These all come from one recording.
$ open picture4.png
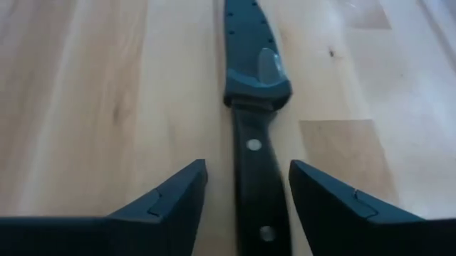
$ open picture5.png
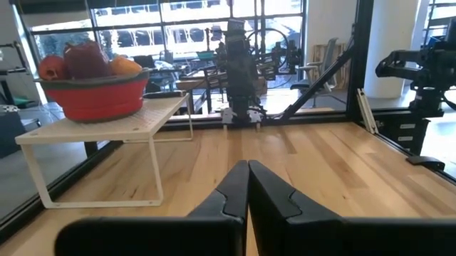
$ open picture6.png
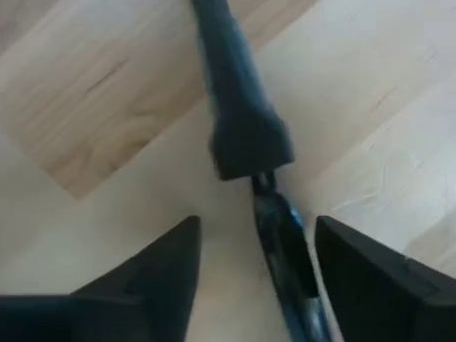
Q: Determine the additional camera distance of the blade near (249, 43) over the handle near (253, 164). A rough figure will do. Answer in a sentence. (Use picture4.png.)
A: The blade near (249, 43) is farther by 3 centimeters.
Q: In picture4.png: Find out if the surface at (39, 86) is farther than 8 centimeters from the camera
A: Yes.
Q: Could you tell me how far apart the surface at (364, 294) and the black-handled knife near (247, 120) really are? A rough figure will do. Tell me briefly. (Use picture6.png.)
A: approx 5 centimeters
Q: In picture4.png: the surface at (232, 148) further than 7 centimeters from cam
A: Yes.
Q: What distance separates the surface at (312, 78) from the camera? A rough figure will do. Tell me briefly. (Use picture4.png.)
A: About 13 centimeters.
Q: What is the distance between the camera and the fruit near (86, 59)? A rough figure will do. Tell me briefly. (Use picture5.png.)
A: About 38 centimeters from the camera.
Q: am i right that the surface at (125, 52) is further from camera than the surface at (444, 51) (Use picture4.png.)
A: No.
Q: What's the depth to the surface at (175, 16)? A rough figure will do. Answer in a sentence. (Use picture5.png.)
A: The surface at (175, 16) sits about 401 centimeters away.
